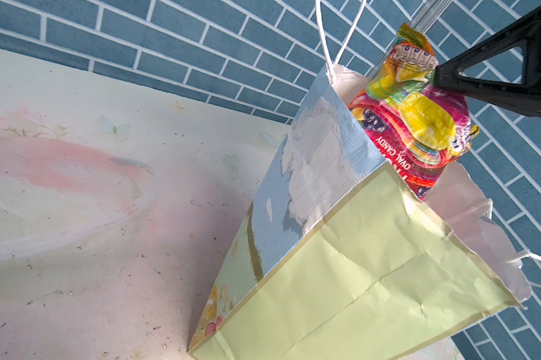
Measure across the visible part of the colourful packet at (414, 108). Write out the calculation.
Physical size ~ 9.2 cm
Edge pixels: (381, 67), (456, 159)
Apparent size = sqrt((456 - 381)**2 + (159 - 67)**2) = 119 px
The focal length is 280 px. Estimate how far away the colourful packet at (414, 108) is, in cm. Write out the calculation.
Depth = focal length * physical size / apparent size = 280 * 9.2 / 119 = 21.6 cm
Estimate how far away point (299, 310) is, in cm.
21.0
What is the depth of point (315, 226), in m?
0.183
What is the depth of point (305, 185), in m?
0.196
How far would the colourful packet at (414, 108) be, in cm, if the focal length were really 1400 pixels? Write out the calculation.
Depth = focal length * physical size / apparent size = 1400 * 9.2 / 119 = 108.2 cm
